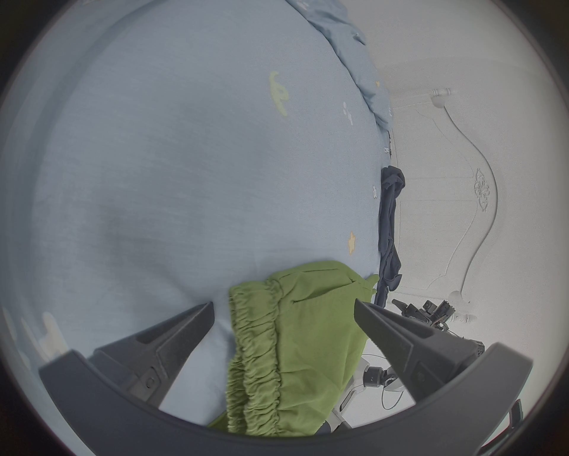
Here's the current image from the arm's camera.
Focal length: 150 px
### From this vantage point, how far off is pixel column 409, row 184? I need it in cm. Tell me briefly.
72.8 cm, roughly.

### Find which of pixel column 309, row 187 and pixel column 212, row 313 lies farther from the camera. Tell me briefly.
Looks like pixel column 309, row 187.

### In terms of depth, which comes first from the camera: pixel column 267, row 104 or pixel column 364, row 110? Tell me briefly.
Pixel column 267, row 104 is closer to the camera.

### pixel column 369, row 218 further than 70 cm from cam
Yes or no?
no

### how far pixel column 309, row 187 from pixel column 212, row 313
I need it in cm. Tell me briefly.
~13.0 cm

